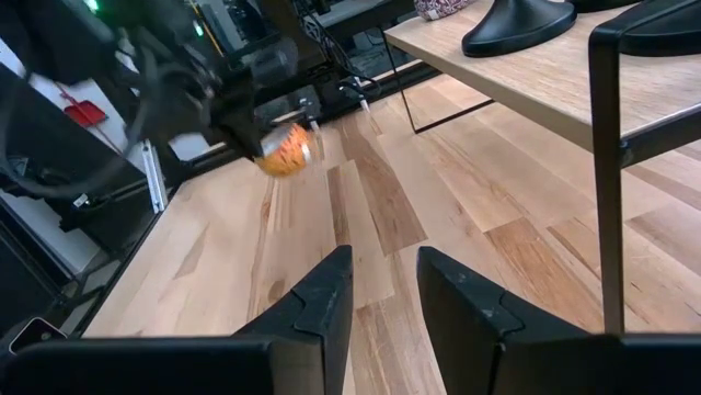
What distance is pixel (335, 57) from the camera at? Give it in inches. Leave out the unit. 27.0
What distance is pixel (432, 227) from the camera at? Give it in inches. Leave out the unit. 13.5
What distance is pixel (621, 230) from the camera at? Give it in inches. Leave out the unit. 5.2
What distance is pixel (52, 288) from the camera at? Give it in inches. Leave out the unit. 95.6
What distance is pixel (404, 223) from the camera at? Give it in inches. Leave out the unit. 14.3
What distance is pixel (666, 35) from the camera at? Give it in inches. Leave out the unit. 5.5
